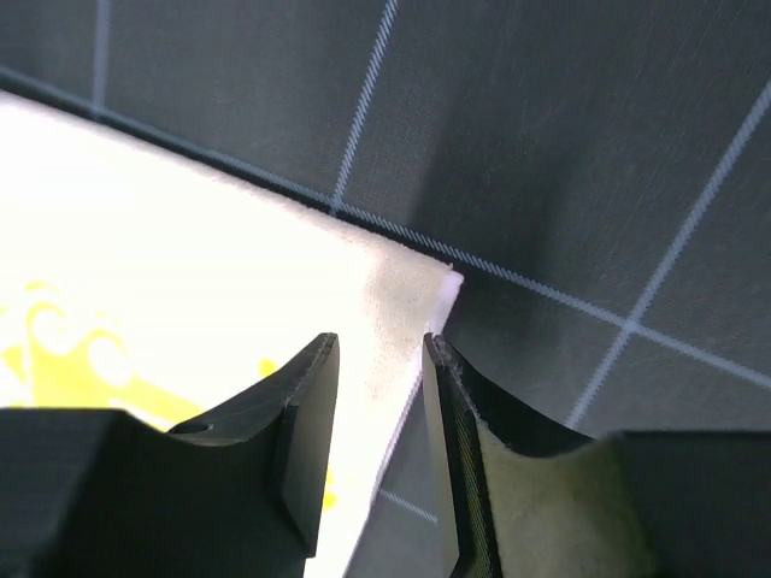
Tell me whether the towel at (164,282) is left or right of the end effector.
Answer: left
Looking down the gripper's axis, how far ahead of the tips is the towel? [inches]
Answer: 1.9
